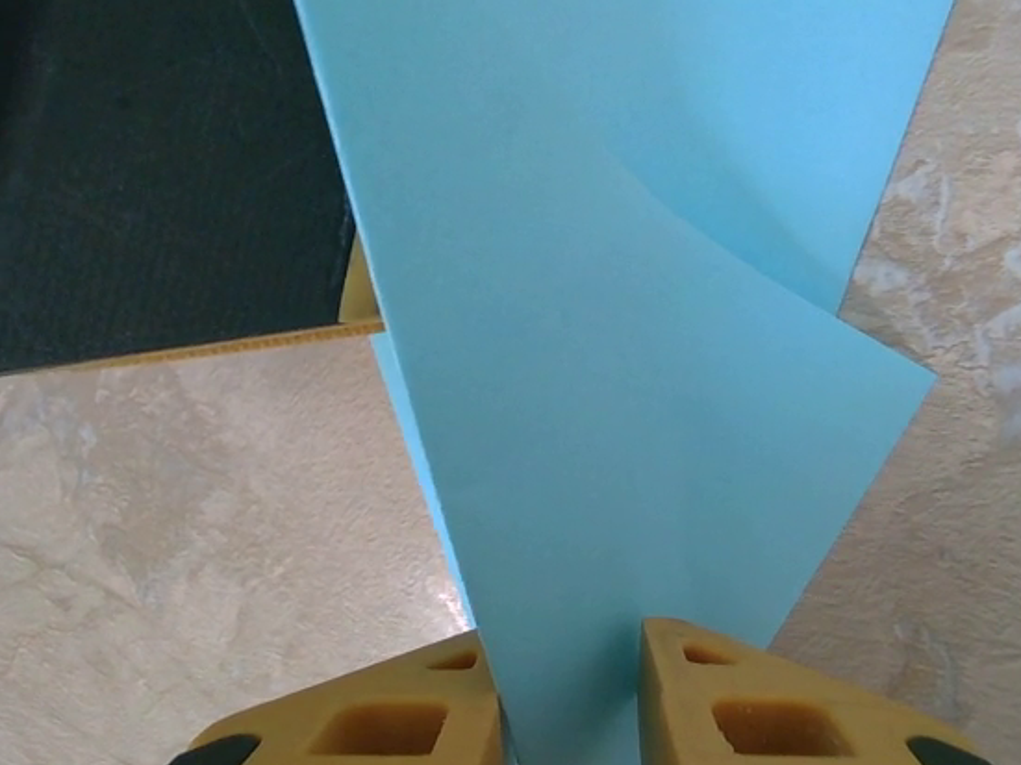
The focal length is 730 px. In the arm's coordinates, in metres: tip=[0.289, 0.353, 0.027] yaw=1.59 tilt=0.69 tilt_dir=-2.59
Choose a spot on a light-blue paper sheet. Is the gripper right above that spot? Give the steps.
Light-blue paper sheet: pixel (682, 484)
Spot straight below the gripper: (582, 655)
Error right in the picture ≈ 0.014 m
Error up in the picture ≈ 0.022 m
Picture right, in the arm's axes = (cos(yaw), sin(yaw)) = (cos(1.59), sin(1.59)) = (-0.019, 1.000)
Picture up, in the arm's axes = (-sin(yaw), cos(yaw)) = (-1.000, -0.019)
Move = error right * picture right + error up * picture up = 0.014 * (-0.019, 1.000) + 0.022 * (-1.000, -0.019) = (-0.022, 0.014) m
New position = tip + move = (0.289, 0.353) + (-0.022, 0.014) = (0.267, 0.367) m
Length of the move = sqrt((-0.022)^2 + 0.014^2) = 0.026 m
Lined up (within 0.02 m)? 0.026 >= 0.02, so no
